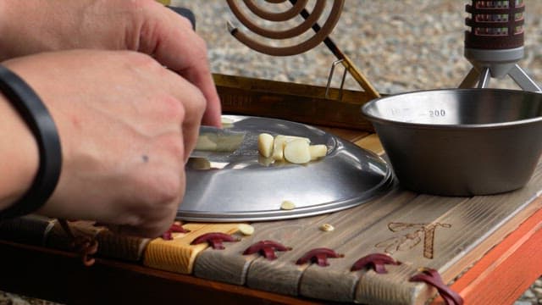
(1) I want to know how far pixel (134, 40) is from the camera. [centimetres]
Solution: 94.6 centimetres.
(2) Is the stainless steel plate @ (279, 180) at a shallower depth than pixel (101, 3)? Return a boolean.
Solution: False
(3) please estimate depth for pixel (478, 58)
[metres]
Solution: 1.391 metres.
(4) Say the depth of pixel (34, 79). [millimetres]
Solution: 795 millimetres.
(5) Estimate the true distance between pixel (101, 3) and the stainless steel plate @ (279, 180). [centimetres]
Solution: 25.0 centimetres.
